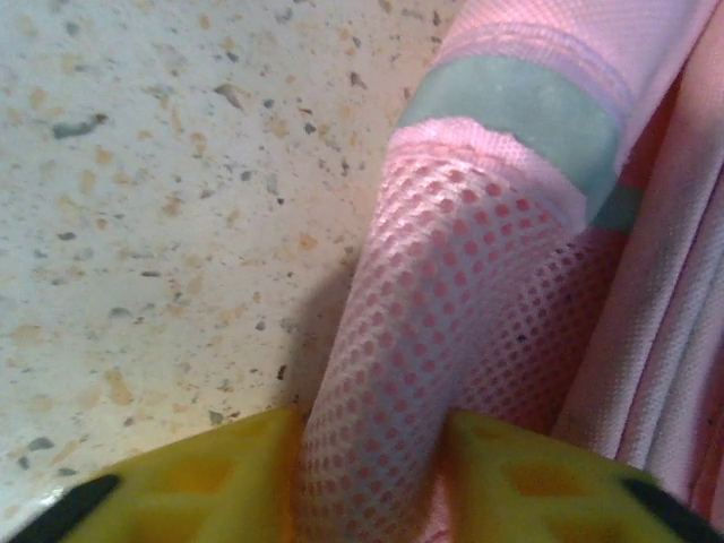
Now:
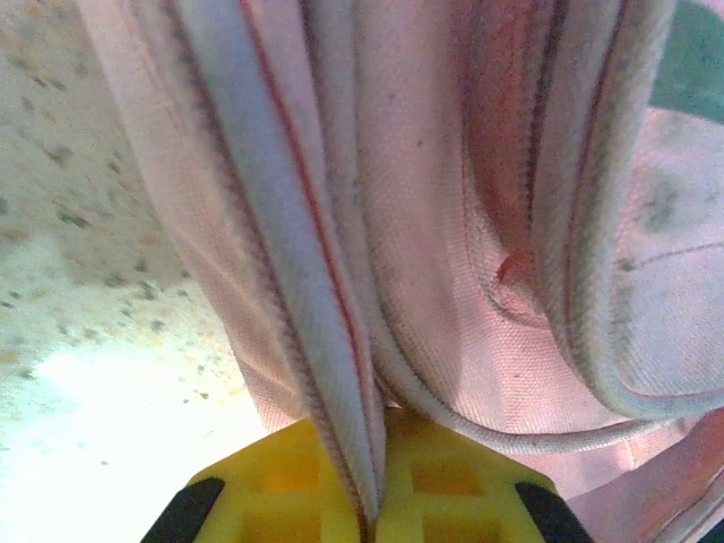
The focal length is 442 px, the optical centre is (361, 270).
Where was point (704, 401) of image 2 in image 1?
out of view
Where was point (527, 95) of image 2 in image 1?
out of view
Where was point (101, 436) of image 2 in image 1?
out of view
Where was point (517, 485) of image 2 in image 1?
on the gripper
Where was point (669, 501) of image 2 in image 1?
out of view
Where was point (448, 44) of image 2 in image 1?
out of view
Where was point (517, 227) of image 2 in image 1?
out of view
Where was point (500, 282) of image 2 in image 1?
out of view
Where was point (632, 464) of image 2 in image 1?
out of view
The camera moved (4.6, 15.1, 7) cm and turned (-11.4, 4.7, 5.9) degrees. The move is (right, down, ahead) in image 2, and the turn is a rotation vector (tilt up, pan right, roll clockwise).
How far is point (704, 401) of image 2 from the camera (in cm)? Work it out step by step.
Match in image 1: out of view, so can't triangulate
Depth ≈ 9.7 cm
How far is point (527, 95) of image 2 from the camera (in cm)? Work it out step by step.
Match in image 1: out of view, so can't triangulate
Depth ≈ 8.0 cm
